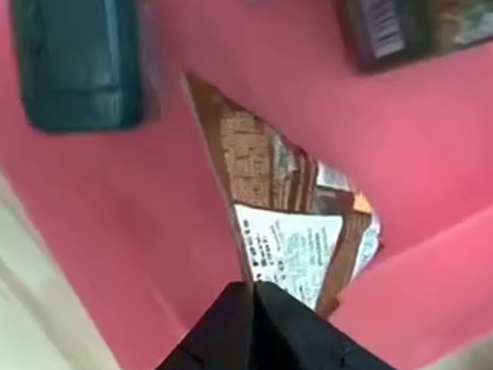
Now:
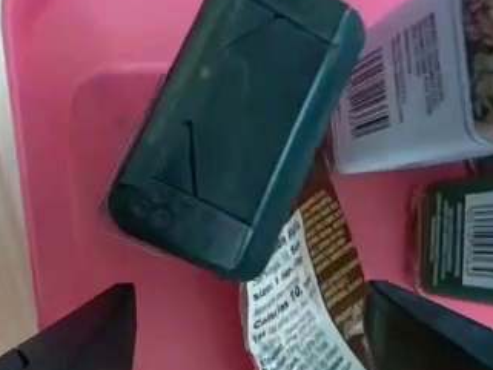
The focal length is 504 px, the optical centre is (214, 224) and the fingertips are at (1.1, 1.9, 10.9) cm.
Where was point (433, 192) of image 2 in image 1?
out of view
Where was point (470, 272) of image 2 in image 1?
[377, 45]
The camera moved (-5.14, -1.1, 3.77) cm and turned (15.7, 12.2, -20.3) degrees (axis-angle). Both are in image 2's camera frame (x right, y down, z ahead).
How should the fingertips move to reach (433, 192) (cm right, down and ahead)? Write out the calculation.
Match in image 1: out of view, so can't triangulate
Estimated depth ≈ 17.5 cm
Right of the camera = (x - centre x) × depth / focal length = (433 - 214) × 17.5 / 504 = 7.6 cm
Down from the camera = (y - centre y) × depth / focal length = (192 - 224) × 17.5 / 504 = -1.1 cm
Offset = (right, down, depth) - fingertips = (7.6, -1.1, 17.5) - (1.1, 1.9, 10.9) = (6.5, -3.0, 6.6) cm
If I closed now, would that point be between the fingertips? no
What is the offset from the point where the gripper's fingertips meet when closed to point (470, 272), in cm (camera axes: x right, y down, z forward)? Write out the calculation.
Match in image 1: (377, 45)
Lens distortion: small
Without the rotation = (377, 45) rotated by (-15.7, -12.2, 20.3) degrees = (285, 235)
Shift in x = 285 - 470 = -185 px
Pixels from centre = 285 - 214 = 71 px
Depth = (focal length × move right - pixels from centre × move ahead) / shift = (504 × (-5.14) - 71 × 3.77) / (-185) = (-2590.56 - 267.67) / (-185) = -2858.23 / (-185) = 15.4 cm
Right of the camera = (x - centre x) × depth / focal length = (470 - 214) × 15.4 / 504 = 7.8 cm
Down from the camera = (y - centre y) × depth / focal length = (272 - 224) × 15.4 / 504 = 1.5 cm
Offset = (right, down, depth) - fingertips = (7.8, 1.5, 15.4) - (1.1, 1.9, 10.9) = (6.7, -0.4, 4.5) cm
If I closed now, would that point be between the fingertips? no
